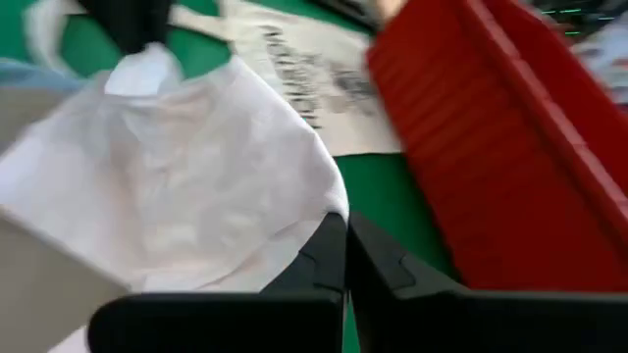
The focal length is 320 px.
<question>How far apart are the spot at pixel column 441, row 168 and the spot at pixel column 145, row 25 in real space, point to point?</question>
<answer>Roughly 41.0 cm.</answer>
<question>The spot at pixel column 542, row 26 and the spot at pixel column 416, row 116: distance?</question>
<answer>Roughly 43.0 cm.</answer>
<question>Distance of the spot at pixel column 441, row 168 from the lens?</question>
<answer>Roughly 46.8 cm.</answer>
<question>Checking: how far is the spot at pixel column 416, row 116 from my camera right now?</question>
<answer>Roughly 50.7 cm.</answer>
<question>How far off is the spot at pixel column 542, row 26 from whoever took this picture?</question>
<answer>Roughly 67.3 cm.</answer>
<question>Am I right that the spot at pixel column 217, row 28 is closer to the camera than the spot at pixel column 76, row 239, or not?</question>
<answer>No.</answer>
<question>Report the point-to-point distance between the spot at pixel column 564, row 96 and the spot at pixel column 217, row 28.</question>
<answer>Roughly 70.3 cm.</answer>
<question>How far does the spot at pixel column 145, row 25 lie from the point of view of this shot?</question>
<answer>Roughly 18.9 cm.</answer>
